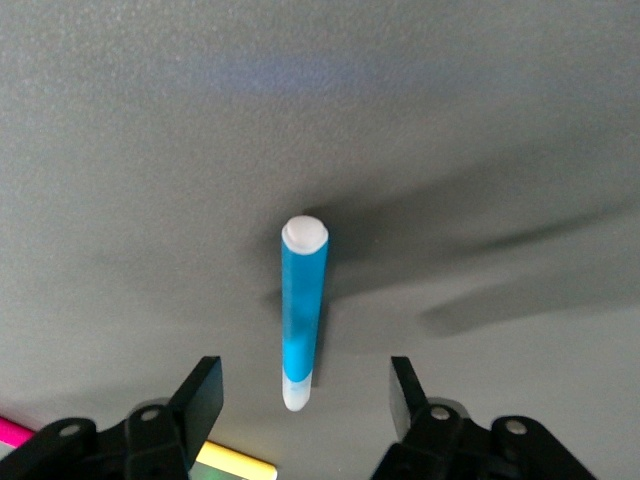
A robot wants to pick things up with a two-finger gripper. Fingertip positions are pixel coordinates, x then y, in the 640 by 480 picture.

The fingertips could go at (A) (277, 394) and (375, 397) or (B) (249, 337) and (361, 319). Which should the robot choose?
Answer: B

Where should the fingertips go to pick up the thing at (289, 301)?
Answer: [[261, 322], [342, 333]]

